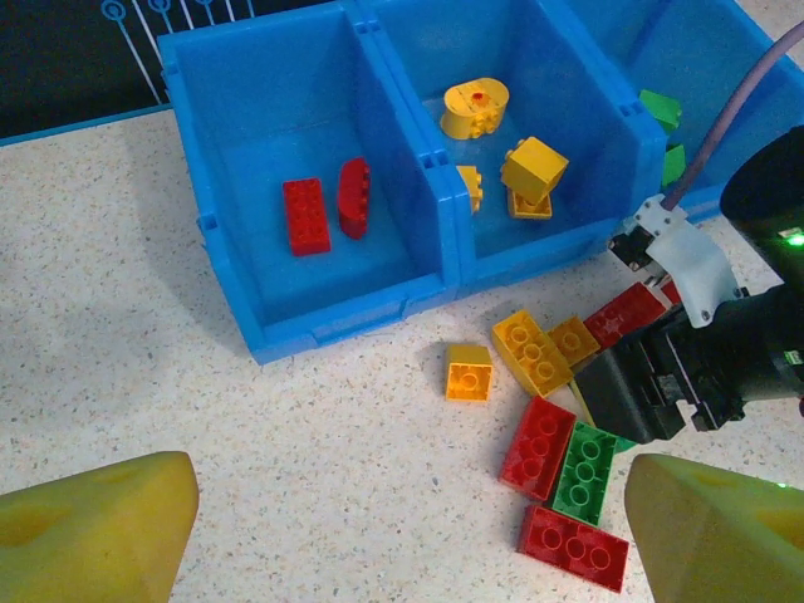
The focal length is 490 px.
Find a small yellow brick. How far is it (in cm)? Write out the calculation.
Pixel: (470, 369)
Edges: (468, 399), (470, 345)
Span in the image = sqrt((470 - 468)^2 + (399 - 345)^2) = 54 px
True span: about 4.0 cm
Distance from the camera = focal length * true span / span in the image = 490 * 4.0 / 54 = 36.3 cm
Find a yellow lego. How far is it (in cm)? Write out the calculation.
Pixel: (475, 103)
Edges: (446, 108), (504, 108)
Span in the image = 504 - 446 = 58 px
True span: about 5.4 cm
Distance from the camera = focal length * true span / span in the image = 490 * 5.4 / 58 = 45.6 cm
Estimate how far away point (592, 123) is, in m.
0.376
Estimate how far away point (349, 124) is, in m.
0.467
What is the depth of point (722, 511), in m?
0.066
